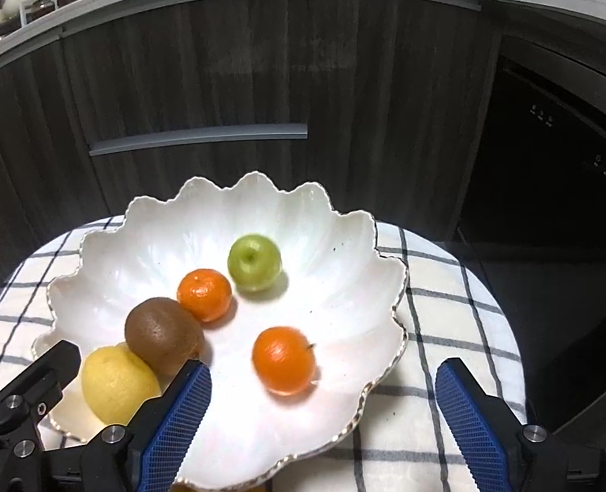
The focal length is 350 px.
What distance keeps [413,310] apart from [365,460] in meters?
0.143

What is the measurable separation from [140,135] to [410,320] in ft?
2.536

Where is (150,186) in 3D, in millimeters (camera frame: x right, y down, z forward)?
(-412, -164, 862)

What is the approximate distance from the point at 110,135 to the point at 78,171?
0.172m

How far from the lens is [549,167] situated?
45.1cm

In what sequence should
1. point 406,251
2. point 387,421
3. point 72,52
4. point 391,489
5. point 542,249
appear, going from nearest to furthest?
point 391,489 → point 387,421 → point 406,251 → point 542,249 → point 72,52

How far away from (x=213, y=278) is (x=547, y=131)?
0.546 meters

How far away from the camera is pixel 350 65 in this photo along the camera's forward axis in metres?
0.654

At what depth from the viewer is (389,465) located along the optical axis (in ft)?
0.638

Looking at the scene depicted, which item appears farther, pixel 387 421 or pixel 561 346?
pixel 561 346

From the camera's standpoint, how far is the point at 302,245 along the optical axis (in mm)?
325

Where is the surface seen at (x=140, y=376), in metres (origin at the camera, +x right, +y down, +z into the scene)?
(-0.105, 0.081, 0.193)

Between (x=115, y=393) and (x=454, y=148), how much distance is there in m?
0.829

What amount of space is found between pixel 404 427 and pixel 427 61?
700mm

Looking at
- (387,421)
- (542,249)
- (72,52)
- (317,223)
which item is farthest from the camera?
(72,52)

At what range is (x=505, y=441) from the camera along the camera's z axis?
65 millimetres

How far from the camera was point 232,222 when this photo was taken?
0.343 meters

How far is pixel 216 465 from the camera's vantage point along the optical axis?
0.583 ft

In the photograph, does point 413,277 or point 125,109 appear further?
point 125,109

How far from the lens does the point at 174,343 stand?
0.220 meters

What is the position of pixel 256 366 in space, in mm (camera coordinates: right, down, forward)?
(-32, 80, 220)

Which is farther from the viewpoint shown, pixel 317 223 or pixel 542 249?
pixel 542 249

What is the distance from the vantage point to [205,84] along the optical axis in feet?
2.266
